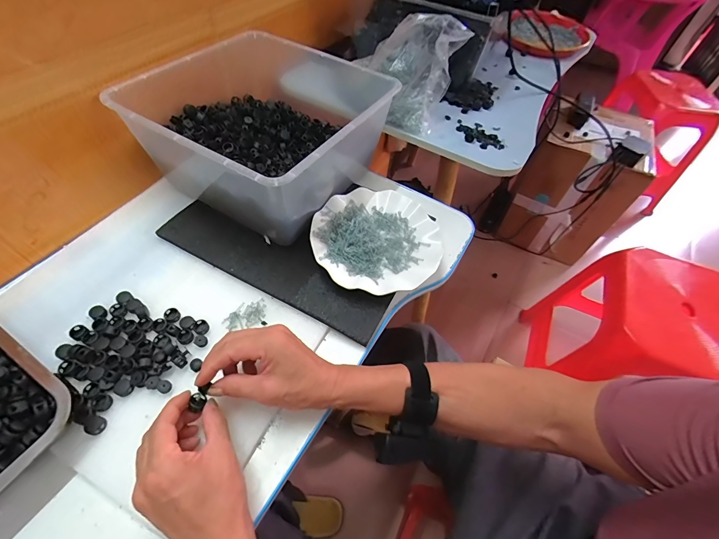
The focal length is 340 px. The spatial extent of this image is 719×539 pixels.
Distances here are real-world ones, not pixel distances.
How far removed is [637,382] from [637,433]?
0.146ft

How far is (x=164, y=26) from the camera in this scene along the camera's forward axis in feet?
1.60

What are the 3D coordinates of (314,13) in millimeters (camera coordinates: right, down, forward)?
(-107, -607, 815)

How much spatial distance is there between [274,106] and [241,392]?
0.50m

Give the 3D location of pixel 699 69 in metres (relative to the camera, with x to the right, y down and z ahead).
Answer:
(1.856, -1.094, 1.878)

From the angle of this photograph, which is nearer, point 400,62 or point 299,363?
point 299,363

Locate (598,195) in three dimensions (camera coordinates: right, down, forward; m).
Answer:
(0.748, -0.230, 1.074)

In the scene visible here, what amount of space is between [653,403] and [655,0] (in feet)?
6.01

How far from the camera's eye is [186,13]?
0.50 m

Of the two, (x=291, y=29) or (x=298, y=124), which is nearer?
(x=298, y=124)

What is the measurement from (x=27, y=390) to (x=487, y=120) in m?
0.75

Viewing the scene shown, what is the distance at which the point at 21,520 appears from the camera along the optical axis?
0.31 m

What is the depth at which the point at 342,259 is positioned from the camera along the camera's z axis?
0.47 metres

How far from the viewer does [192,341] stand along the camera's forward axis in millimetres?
406

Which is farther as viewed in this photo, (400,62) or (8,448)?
(400,62)

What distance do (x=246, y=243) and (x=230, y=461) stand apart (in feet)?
0.93

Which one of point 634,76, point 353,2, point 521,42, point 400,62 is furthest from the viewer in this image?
point 634,76

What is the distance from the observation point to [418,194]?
1.993 ft

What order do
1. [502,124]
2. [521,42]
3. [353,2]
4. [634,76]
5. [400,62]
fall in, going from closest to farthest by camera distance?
[400,62] < [502,124] < [353,2] < [521,42] < [634,76]

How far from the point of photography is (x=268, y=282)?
1.500 feet

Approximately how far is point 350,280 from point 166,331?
0.755 ft

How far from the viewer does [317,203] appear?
20.03 inches

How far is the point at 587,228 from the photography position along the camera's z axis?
120.5 cm
